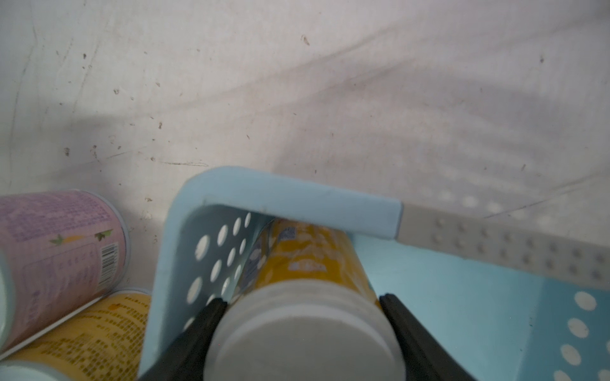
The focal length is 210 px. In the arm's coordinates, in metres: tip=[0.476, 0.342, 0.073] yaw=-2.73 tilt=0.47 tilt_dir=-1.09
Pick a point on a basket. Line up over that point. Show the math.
Basket: at (280, 195)
Going straight down, the gripper lands at: (305, 266)
Gap right in the image ~ -0.007 m
Gap up in the image ~ 0.048 m
Image right, in the arm's axes = (cos(yaw), sin(yaw)) = (cos(-2.73), sin(-2.73)) = (-0.916, -0.400)
Image up, in the arm's axes = (-sin(yaw), cos(yaw)) = (0.400, -0.916)
Move = gap right * image right + gap up * image up = -0.007 * (-0.916, -0.400) + 0.048 * (0.400, -0.916) = (0.026, -0.041) m
Goal = tip + move = (0.476, 0.342) + (0.026, -0.041) = (0.502, 0.301) m
Distance to move = sqrt(0.026**2 + (-0.041)**2) = 0.049 m
Lined up before moving (within 0.02 m)? 0.049 >= 0.02, so no
